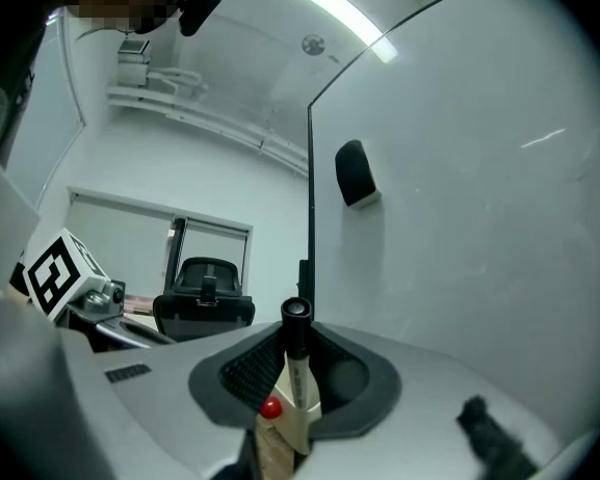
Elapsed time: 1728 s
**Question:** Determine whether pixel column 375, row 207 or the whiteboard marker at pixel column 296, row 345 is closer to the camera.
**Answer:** the whiteboard marker at pixel column 296, row 345

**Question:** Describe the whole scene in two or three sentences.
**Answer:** A gripper with dark, textured jaws holds an upright marker-like object above a pale desk in a white room. A large whiteboard with a dark eraser stuck to it stands on the right. An office chair and a white cube with a black-and-white pattern are on the left.

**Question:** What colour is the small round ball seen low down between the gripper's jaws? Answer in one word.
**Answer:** Red

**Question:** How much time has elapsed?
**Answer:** 1728 seconds

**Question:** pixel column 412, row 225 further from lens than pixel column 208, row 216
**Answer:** nope

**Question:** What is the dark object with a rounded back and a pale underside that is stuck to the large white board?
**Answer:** It is a whiteboard eraser.

